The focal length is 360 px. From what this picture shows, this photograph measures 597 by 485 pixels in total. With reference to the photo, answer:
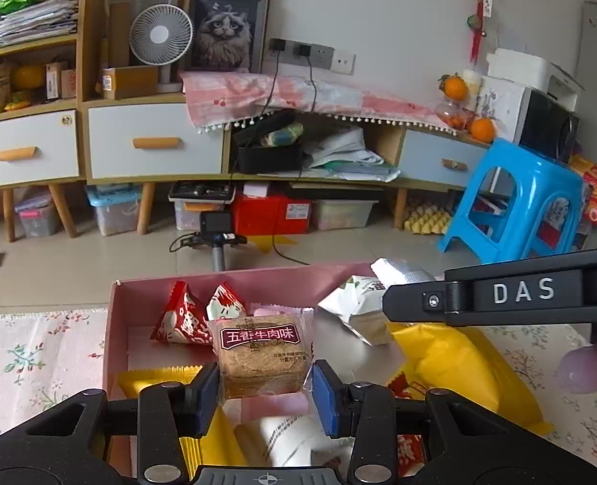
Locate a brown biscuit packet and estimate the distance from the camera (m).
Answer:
[261, 355], 0.138 m

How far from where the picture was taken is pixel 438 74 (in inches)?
49.83

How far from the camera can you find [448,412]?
0.254 feet

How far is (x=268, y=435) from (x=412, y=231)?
1228 mm

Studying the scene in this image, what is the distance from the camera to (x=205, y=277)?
257 millimetres

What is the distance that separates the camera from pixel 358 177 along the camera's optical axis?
1061mm

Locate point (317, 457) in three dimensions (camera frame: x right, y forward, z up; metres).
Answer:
(0.010, 0.138, -0.094)

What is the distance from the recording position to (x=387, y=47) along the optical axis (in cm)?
118.2

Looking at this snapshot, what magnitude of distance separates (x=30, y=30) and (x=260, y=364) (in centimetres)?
97.7

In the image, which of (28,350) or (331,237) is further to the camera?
(331,237)

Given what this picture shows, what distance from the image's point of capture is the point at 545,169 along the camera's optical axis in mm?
833

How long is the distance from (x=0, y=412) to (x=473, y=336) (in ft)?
1.040

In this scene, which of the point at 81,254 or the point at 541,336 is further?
the point at 81,254

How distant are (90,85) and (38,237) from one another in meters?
0.493

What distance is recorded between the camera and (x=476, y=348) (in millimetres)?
186

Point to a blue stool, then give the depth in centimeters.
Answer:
[517, 199], 90.7 centimeters

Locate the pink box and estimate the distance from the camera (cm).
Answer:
[115, 336], 20.2 cm

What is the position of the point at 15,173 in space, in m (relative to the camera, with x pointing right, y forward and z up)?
(-0.759, 0.744, 0.215)

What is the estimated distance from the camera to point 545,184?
840mm

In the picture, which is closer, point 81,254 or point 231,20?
point 81,254
